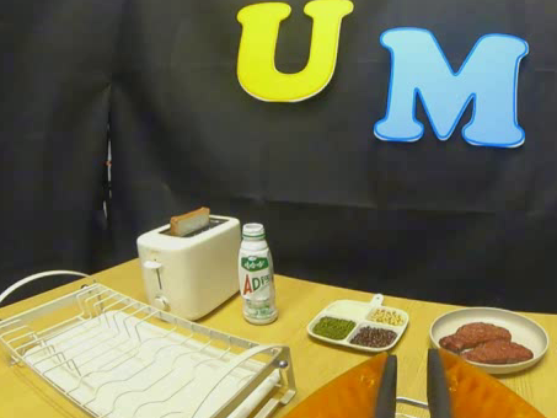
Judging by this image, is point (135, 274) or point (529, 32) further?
point (135, 274)

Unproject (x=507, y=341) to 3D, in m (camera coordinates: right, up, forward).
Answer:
(0.337, -0.245, 0.521)

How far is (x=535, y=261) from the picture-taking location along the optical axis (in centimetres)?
75.3

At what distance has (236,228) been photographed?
784 mm

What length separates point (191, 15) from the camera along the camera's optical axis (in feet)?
3.136

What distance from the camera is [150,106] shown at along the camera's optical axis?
103.8 cm

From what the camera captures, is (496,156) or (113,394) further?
(496,156)

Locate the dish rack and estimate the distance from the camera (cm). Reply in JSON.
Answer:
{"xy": [143, 365], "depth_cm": 52.6}

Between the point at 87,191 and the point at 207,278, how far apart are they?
0.615 meters

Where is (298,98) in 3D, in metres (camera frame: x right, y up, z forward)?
(0.034, 0.286, 0.895)

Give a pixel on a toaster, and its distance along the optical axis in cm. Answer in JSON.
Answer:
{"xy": [188, 264], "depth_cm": 65.8}

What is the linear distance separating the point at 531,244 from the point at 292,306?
1.773 ft

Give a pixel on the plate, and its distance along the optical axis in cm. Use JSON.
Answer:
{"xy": [489, 360], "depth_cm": 47.9}

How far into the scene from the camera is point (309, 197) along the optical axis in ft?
3.046

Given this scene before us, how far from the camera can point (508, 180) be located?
752 millimetres

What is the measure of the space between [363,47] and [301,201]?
0.425 meters

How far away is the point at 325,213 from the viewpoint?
0.922 m

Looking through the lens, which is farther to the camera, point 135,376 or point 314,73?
point 314,73

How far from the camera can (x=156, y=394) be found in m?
0.463

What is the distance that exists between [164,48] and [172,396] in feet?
3.086
